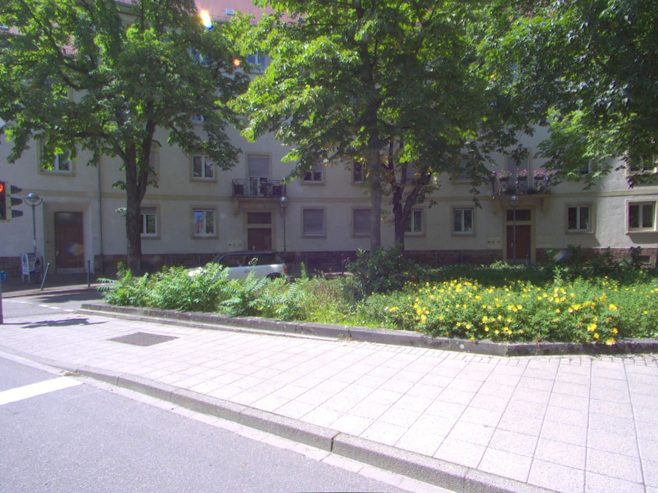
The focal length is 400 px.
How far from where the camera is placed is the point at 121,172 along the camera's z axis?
21274mm

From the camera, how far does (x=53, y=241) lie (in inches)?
800

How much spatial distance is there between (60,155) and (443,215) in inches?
811

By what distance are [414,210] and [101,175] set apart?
56.3 feet

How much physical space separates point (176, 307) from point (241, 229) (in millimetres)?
14817

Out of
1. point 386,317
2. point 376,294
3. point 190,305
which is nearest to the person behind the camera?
point 386,317

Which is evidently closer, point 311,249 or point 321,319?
point 321,319

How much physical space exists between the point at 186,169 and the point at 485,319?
20489 millimetres

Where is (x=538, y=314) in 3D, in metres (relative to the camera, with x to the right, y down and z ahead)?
(2.67, 0.84, 5.08)

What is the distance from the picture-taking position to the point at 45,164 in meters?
20.0

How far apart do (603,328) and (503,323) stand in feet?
3.79

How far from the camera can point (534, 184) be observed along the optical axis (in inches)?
914

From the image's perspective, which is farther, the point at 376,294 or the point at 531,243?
the point at 531,243

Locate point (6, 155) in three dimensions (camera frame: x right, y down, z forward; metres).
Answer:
(-14.84, -4.03, 19.04)

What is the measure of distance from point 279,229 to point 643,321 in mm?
20118

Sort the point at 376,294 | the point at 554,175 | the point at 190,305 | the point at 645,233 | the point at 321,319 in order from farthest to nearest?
1. the point at 645,233
2. the point at 554,175
3. the point at 190,305
4. the point at 376,294
5. the point at 321,319

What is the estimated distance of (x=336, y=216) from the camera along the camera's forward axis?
79.3ft

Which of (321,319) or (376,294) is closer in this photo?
(321,319)

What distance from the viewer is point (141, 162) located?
1804 cm

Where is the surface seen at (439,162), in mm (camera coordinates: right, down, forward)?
(2501, -1846, 9142)

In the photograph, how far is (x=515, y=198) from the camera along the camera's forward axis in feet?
68.7

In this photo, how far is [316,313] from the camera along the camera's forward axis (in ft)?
24.8

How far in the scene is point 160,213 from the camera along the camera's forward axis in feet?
72.0
